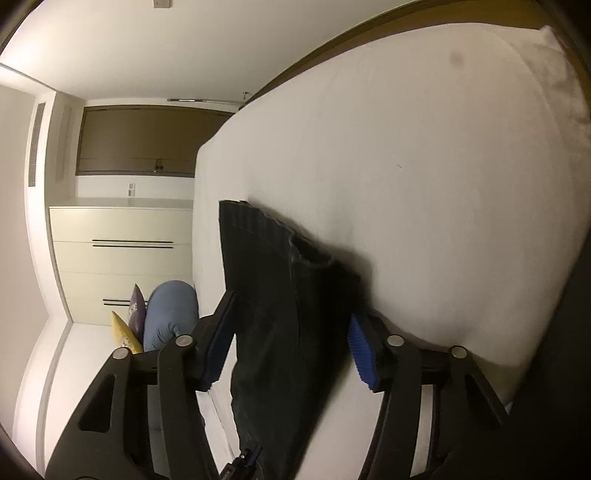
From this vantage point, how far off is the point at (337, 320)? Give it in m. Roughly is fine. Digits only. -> 0.1
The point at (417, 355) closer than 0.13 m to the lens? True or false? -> True
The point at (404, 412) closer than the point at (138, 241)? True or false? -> True
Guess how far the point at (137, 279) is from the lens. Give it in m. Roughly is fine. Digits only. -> 2.2
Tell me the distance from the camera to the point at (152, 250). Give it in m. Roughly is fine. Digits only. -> 2.3
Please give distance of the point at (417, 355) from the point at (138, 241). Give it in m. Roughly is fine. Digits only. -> 2.8
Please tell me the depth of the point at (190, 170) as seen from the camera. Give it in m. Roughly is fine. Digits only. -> 2.5
